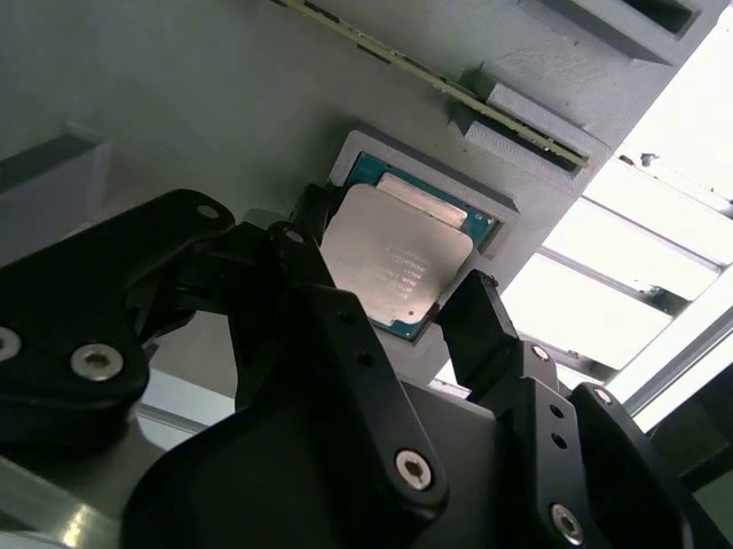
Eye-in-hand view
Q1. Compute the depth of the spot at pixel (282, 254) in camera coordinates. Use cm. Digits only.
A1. 10.0

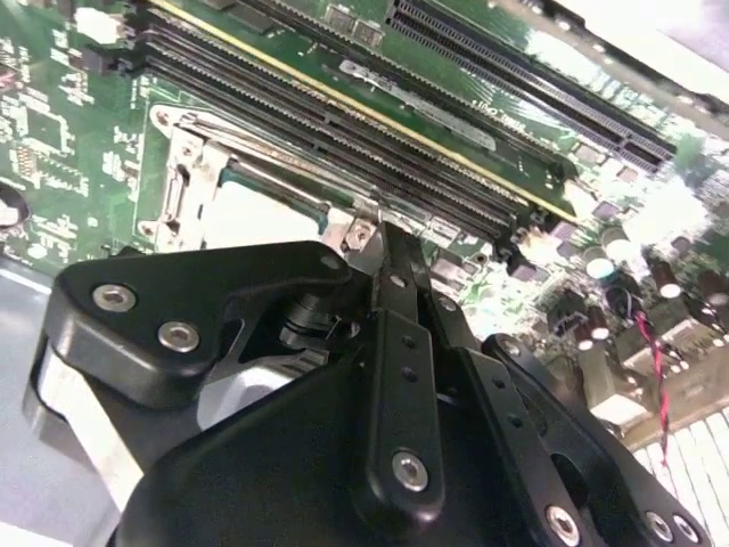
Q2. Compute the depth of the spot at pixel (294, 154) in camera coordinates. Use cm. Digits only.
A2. 15.7

